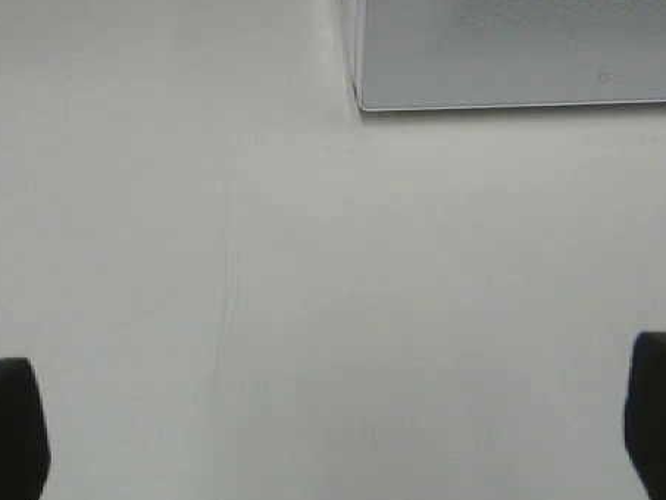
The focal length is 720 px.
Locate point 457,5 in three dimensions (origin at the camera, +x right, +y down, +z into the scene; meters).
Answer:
(0.077, -0.151, 0.443)

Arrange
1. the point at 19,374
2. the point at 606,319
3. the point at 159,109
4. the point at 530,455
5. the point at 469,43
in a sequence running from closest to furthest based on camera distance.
1. the point at 19,374
2. the point at 530,455
3. the point at 606,319
4. the point at 469,43
5. the point at 159,109

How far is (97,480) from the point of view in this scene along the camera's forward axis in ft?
1.18

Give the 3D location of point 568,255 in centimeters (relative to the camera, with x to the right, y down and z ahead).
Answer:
(14.2, 0.3, 44.0)

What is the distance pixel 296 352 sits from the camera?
40.4 centimetres

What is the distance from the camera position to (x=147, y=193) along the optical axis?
18.90 inches

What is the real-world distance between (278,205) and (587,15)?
23.1 cm

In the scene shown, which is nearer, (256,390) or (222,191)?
(256,390)

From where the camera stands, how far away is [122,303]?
0.42m

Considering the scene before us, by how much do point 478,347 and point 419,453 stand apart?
0.07m

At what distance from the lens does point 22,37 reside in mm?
591

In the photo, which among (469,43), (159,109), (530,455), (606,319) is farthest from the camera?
(159,109)

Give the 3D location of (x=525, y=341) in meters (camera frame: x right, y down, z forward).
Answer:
(0.107, 0.051, 0.405)

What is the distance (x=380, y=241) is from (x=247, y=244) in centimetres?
8.2

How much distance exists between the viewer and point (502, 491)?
1.162ft

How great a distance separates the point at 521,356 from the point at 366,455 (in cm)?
10.2

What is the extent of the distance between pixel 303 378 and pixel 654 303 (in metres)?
0.21

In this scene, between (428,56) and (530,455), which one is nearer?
(530,455)

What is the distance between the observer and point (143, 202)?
1.560ft

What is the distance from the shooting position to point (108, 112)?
0.53 meters

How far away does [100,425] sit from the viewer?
378 millimetres

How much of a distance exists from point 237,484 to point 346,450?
0.06 m

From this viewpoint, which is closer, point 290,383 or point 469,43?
point 290,383
